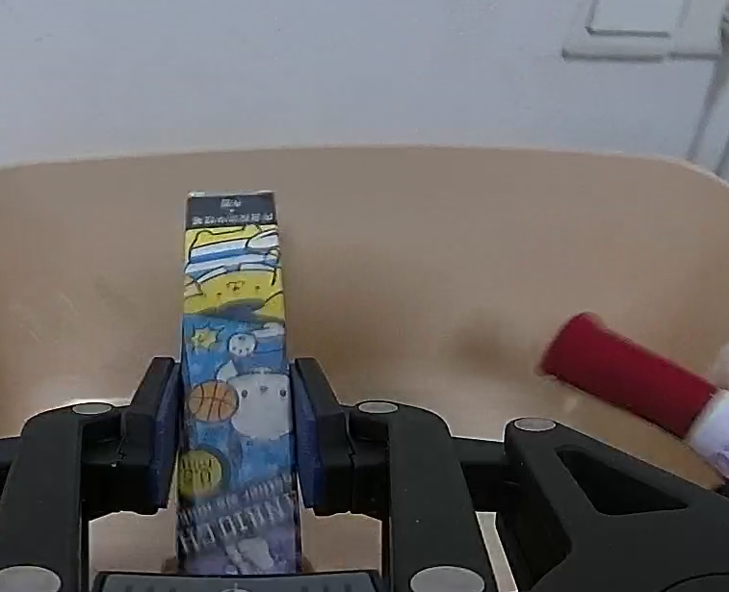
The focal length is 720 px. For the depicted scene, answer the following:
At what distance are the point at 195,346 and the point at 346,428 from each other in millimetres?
47

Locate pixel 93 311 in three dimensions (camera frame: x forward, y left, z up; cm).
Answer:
(25.3, 9.9, -0.7)

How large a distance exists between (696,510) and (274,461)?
8.0 cm

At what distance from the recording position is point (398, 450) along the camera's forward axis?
0.10 meters

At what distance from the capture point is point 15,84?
272 millimetres

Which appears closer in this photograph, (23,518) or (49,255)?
(23,518)

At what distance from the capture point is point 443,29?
335 millimetres

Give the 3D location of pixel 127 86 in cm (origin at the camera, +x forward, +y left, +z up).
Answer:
(29.5, 10.3, 9.2)

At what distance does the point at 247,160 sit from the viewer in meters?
0.23

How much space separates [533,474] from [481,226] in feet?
0.60

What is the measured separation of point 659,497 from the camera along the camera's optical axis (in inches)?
3.31

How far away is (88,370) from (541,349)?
0.640 ft

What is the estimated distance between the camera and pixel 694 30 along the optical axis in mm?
394

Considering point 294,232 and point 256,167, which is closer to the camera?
point 256,167

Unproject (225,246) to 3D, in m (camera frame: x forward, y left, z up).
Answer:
(0.159, 0.031, 0.011)

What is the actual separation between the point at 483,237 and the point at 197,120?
0.15m

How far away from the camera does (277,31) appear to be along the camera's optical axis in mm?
303

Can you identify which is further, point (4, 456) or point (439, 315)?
point (439, 315)

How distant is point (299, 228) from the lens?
248 mm

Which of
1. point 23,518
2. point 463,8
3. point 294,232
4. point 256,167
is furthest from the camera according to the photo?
point 463,8

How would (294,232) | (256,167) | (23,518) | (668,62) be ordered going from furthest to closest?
1. (668,62)
2. (294,232)
3. (256,167)
4. (23,518)

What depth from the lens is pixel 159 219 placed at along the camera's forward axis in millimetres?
231
